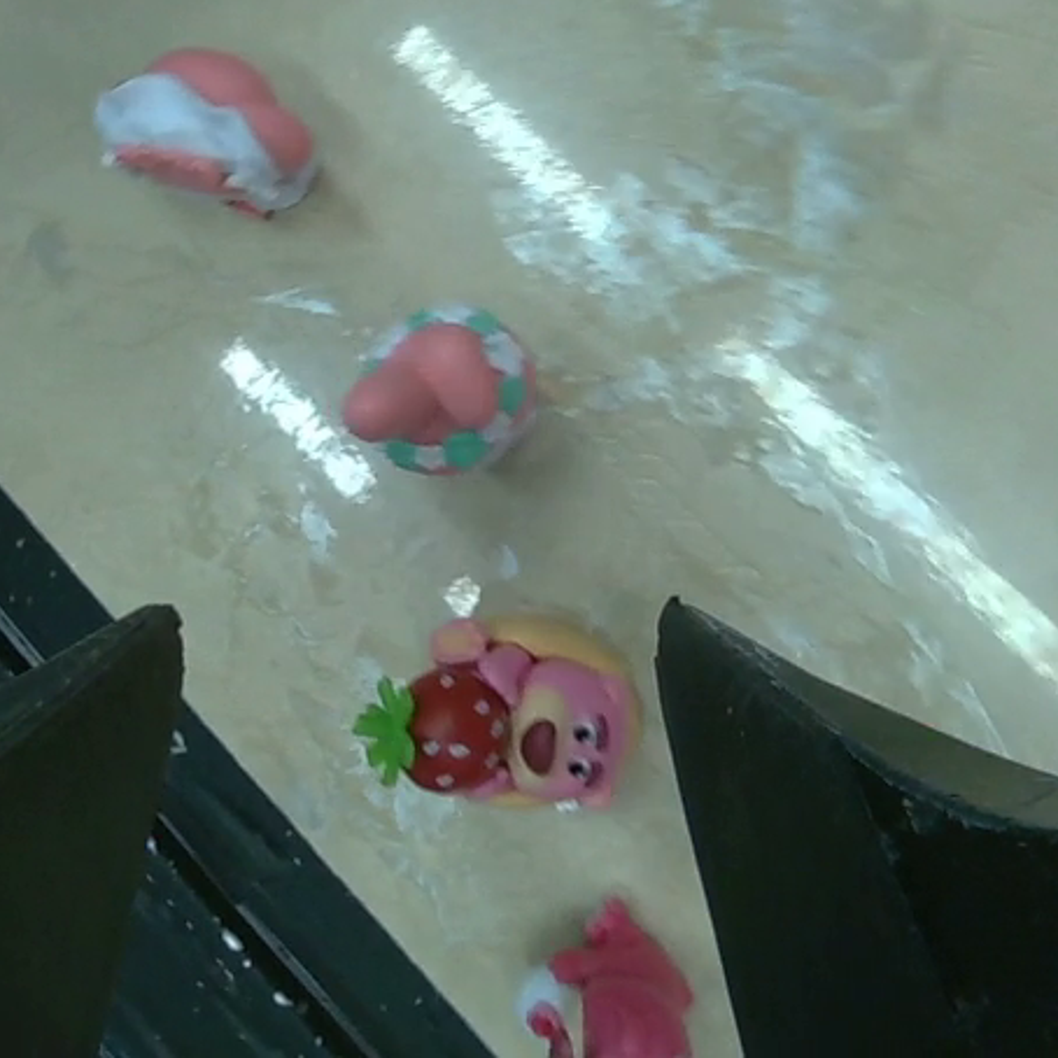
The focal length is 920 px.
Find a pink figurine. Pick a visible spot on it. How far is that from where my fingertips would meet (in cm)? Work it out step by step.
Where the fingertips would meet: pixel (415, 623), depth ≈ 14.9 cm
Pink figurine: pixel (201, 124), depth ≈ 22.6 cm
Forward = object depth − fingertip depth = 22.6 − 14.9 = 7.7 cm
Right of the fingertips ≈ -5.4 cm
Down from the fingertips ≈ -11.4 cm
Distance = √(forward² + right² + down²) = √(7.7² + (-5.4)² + (-11.4)²) = 14.8 cm
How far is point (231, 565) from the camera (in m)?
0.29
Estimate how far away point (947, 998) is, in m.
0.07
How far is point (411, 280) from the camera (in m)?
0.27
